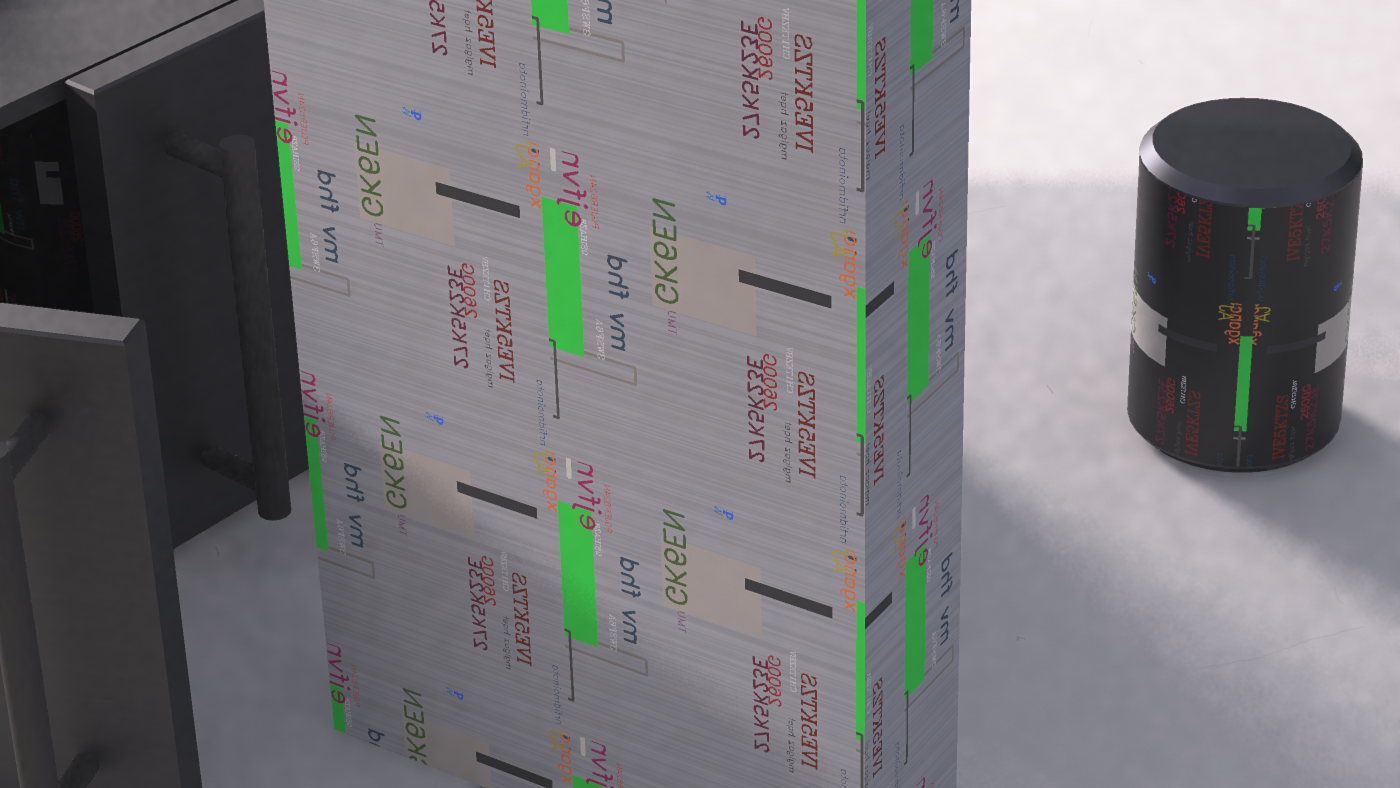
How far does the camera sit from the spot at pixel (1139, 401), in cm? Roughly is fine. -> 121 cm.
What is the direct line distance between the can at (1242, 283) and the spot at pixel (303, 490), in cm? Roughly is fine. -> Roughly 33 cm in a straight line.
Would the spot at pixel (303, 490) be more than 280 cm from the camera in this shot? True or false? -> false
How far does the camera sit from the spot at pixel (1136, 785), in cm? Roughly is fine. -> Roughly 105 cm.
